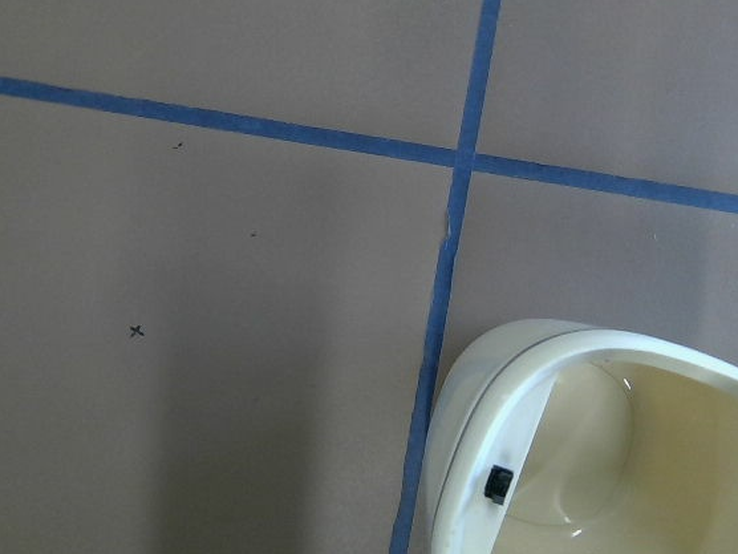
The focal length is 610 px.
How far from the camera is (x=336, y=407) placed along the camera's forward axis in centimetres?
35.0

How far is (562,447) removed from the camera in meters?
0.339

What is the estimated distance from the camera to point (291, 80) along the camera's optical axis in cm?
34.6

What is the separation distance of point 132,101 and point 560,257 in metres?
0.257

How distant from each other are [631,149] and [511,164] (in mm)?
67

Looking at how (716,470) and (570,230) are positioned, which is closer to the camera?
(716,470)

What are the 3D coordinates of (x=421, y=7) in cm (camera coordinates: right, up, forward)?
(2.9, 15.1, 34.4)

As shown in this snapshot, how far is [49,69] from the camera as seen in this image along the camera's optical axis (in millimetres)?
350

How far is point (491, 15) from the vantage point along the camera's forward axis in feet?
1.125

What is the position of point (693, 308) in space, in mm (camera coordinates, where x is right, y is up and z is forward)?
(183, -18, 342)

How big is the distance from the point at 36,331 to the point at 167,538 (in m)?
0.140

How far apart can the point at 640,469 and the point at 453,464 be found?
171mm

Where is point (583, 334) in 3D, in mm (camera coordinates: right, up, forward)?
(75, -20, 214)

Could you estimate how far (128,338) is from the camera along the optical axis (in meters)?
0.352

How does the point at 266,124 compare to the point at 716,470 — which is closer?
the point at 716,470

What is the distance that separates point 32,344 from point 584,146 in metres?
0.332

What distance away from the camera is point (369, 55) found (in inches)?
13.57

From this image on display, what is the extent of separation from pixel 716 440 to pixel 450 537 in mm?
145

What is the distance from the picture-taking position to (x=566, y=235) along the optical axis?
34.4 cm

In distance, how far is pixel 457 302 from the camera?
1.135 feet

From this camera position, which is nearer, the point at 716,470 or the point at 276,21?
the point at 716,470
